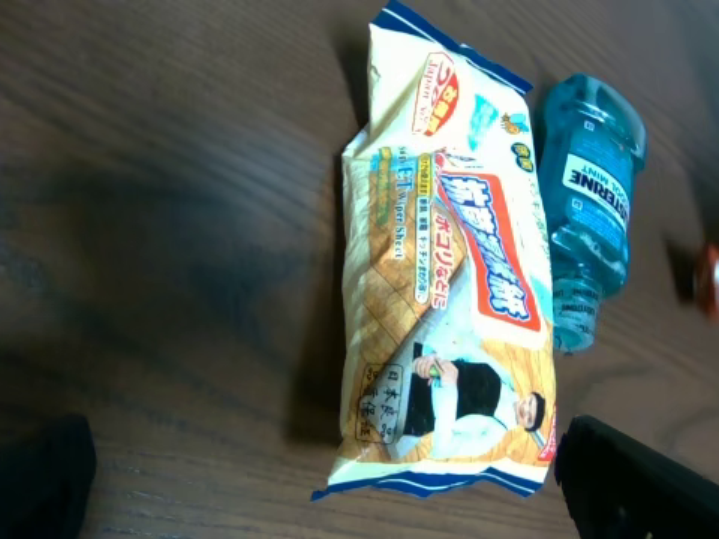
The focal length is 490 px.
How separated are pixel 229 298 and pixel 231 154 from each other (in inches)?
2.41

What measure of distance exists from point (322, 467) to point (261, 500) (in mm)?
28

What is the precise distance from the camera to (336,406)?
20.4cm

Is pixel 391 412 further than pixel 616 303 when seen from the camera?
No

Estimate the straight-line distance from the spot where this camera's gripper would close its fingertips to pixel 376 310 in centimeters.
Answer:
9.0

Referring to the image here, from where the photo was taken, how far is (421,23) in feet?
0.75

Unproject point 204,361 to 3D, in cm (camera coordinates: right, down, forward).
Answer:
(-5.8, 3.4, 17.7)

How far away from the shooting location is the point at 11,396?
0.467 feet

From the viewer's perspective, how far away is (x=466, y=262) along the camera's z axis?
0.20m

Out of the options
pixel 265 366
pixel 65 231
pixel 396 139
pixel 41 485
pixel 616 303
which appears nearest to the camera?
pixel 41 485

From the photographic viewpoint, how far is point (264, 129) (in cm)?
21.3

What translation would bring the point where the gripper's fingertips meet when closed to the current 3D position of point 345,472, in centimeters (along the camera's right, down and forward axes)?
(0.4, 3.3, 6.5)

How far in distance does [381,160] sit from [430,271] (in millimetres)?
56

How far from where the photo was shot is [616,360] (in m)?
0.32

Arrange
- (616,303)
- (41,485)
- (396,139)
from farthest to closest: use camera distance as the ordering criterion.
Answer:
(616,303)
(396,139)
(41,485)

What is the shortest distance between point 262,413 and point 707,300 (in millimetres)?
367

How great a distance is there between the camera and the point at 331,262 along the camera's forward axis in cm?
21.7

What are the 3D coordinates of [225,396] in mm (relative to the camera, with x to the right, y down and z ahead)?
(-51, 47, 179)

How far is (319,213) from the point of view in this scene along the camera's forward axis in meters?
0.22

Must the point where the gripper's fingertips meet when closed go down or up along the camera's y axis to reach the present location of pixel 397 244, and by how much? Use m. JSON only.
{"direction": "up", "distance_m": 0.044}

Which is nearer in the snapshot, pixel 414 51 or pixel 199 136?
pixel 199 136

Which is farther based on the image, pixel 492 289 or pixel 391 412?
pixel 492 289

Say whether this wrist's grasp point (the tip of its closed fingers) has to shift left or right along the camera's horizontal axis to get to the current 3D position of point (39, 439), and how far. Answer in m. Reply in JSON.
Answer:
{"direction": "left", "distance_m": 0.045}

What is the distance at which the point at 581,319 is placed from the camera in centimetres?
26.4

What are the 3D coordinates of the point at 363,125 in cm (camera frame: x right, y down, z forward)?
(0.1, -7.2, 24.5)

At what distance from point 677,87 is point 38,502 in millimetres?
559

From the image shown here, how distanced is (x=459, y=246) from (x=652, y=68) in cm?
37.0
